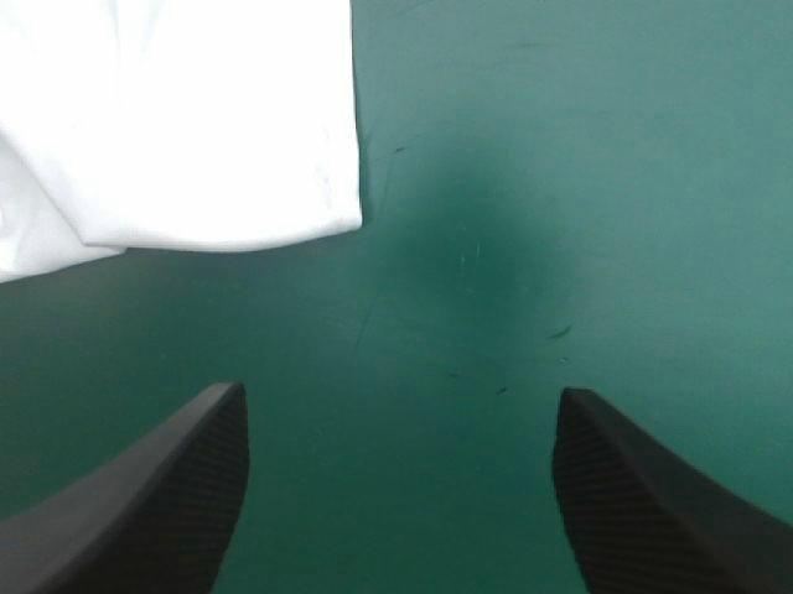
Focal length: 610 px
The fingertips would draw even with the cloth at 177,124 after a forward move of 0.121 m.
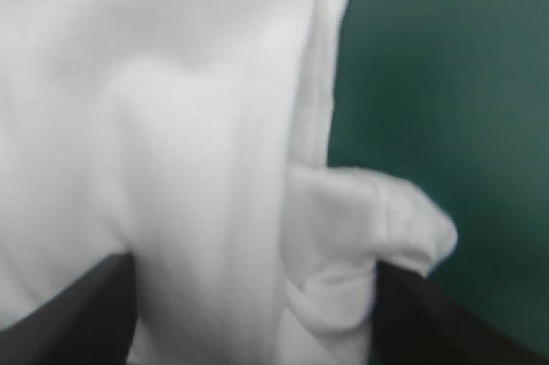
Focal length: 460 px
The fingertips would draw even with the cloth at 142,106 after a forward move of 0.012 m.
